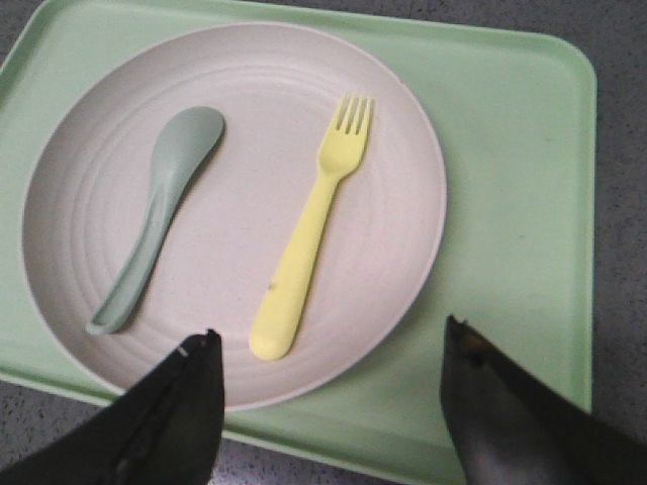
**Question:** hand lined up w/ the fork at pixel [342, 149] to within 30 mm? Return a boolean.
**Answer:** True

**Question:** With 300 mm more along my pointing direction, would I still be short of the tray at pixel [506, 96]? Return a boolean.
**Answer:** False

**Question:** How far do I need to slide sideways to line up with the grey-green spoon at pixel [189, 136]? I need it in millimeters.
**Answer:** left: 80

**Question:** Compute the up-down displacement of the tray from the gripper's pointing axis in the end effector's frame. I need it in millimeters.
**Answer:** up: 40

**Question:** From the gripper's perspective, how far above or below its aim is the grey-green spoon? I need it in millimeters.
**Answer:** up: 20

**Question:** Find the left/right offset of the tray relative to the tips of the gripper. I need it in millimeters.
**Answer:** right: 110

